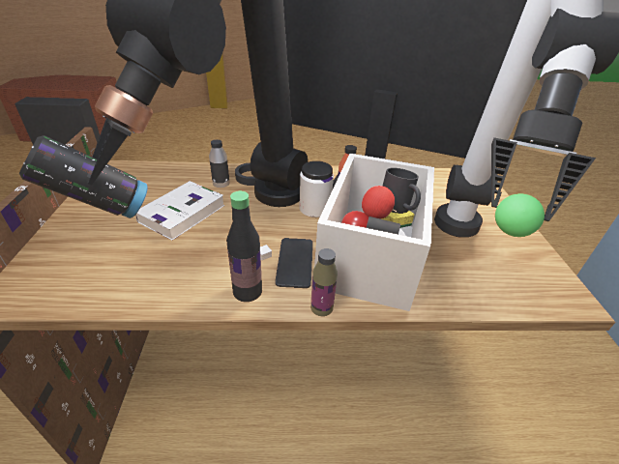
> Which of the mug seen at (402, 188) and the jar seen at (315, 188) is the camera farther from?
The jar
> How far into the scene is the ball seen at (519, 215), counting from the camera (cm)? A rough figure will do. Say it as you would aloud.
Fifty-four centimetres
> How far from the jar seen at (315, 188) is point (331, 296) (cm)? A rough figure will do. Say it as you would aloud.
Thirty-two centimetres
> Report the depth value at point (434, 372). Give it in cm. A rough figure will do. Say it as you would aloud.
One hundred fifty centimetres
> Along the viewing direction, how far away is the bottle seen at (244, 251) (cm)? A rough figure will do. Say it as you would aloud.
Sixty-six centimetres
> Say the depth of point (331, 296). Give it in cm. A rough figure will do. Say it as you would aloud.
Sixty-nine centimetres
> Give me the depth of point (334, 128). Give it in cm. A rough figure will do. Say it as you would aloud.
One hundred six centimetres
